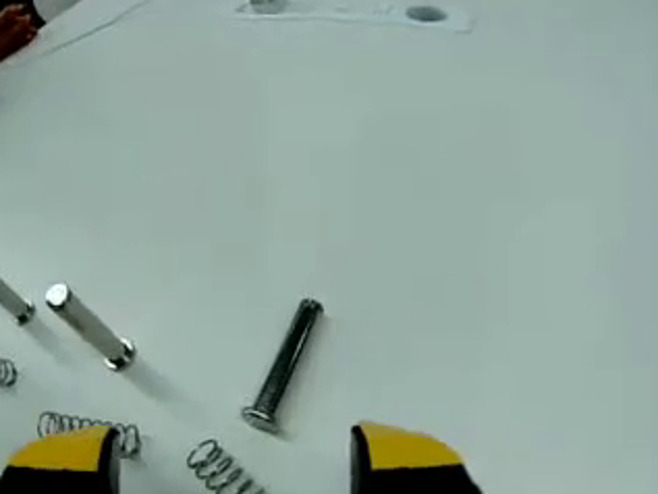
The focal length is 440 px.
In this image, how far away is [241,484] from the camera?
0.488ft

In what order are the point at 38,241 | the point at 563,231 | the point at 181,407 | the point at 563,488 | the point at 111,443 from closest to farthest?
the point at 111,443 → the point at 563,488 → the point at 181,407 → the point at 563,231 → the point at 38,241

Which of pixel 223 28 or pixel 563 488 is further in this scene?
pixel 223 28

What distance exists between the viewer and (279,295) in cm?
20.9

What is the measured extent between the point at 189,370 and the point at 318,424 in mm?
65

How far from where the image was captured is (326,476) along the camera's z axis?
15.5 centimetres

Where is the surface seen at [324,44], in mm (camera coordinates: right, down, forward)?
(2, -178, 360)

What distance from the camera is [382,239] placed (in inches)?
8.76

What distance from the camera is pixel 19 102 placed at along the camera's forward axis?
0.41 meters

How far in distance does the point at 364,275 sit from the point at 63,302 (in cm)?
13.6

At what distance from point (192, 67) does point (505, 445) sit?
0.38 m

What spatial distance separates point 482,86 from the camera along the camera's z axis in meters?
0.29

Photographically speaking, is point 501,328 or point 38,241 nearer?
point 501,328

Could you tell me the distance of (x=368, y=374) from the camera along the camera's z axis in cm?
18.0

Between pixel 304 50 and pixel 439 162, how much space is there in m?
0.18

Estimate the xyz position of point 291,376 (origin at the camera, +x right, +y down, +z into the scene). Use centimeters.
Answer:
(-1.4, 5.3, 17.5)

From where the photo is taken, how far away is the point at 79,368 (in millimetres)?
191

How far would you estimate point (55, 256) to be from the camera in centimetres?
24.2

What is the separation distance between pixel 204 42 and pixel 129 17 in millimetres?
218

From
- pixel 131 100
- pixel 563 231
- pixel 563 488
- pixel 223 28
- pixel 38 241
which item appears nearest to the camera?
pixel 563 488

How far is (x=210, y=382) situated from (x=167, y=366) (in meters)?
0.03

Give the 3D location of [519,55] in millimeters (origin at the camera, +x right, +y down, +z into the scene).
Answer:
(168, -155, 319)

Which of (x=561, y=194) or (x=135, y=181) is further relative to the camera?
(x=135, y=181)
